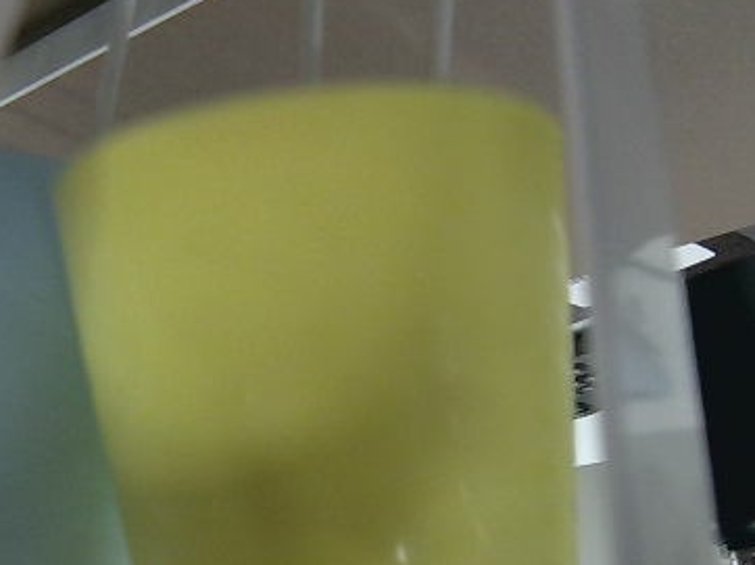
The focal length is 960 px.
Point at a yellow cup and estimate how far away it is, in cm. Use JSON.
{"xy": [318, 276], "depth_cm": 10.4}
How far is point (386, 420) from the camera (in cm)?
10.3
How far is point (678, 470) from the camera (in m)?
0.072
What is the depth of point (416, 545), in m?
0.103
